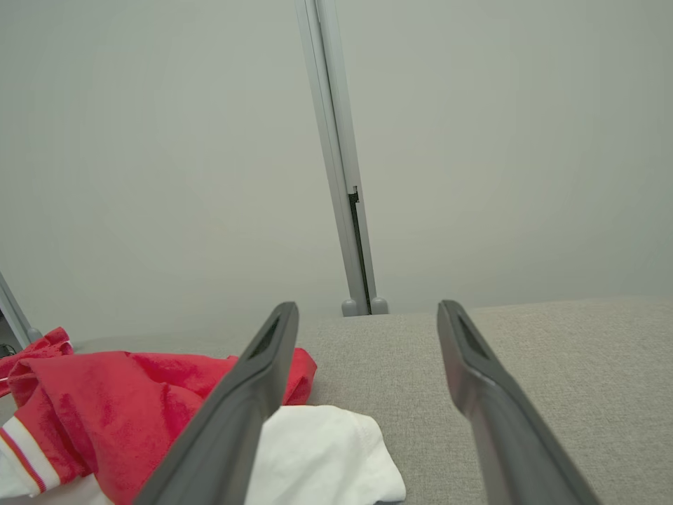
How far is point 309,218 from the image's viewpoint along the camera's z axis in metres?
0.760

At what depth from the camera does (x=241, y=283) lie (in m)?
0.843

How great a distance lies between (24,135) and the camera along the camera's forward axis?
0.823m

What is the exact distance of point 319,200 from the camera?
2.442ft

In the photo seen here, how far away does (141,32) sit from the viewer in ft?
2.318

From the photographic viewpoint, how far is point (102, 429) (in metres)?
0.224

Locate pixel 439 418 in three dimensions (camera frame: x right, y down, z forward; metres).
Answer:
(0.081, 0.130, 0.257)

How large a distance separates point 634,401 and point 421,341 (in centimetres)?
19.2

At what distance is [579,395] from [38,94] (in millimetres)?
1085

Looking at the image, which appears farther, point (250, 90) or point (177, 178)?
point (177, 178)

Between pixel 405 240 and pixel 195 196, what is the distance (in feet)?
1.545

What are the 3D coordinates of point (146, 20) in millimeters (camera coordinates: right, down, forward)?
(-359, -437, 698)

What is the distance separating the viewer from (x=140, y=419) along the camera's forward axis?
0.233 metres

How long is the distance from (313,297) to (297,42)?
51.3 centimetres

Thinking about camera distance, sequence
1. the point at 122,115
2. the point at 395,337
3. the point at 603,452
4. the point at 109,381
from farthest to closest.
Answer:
the point at 122,115 → the point at 395,337 → the point at 109,381 → the point at 603,452

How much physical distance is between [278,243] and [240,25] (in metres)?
0.414

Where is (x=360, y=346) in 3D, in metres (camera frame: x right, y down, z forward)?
(0.027, 0.106, 0.380)

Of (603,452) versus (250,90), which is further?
(250,90)

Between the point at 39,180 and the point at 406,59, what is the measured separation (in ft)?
2.850

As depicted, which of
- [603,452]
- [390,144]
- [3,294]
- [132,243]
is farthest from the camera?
[3,294]

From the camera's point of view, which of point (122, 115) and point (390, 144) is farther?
point (122, 115)

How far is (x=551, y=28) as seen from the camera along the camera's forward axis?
1.865 feet

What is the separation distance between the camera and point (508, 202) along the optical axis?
0.665 meters
